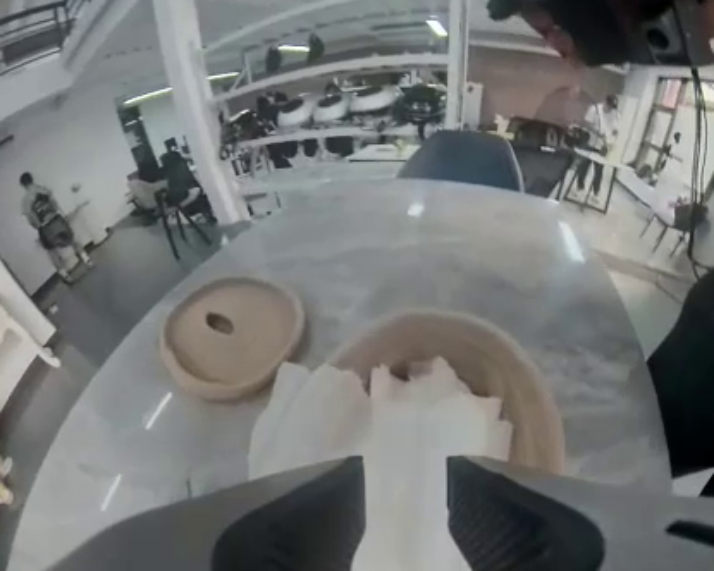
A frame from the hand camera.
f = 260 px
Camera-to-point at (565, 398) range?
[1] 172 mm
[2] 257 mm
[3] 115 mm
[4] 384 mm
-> [1] 172 mm
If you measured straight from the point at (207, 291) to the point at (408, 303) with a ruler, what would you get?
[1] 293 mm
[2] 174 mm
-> [1] 293 mm
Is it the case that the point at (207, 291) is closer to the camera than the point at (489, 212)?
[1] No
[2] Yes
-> [2] Yes
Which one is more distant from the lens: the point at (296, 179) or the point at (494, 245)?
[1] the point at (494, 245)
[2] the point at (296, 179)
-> [2] the point at (296, 179)
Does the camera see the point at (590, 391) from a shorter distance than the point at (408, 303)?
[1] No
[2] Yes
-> [2] Yes
